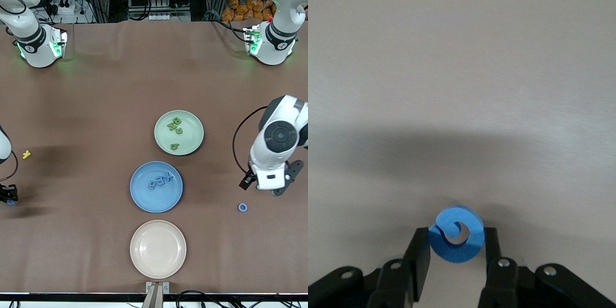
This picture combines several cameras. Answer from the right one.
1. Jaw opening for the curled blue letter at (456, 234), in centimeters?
approx. 3.2 centimeters
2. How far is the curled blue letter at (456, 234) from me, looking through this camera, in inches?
approx. 6.0 inches
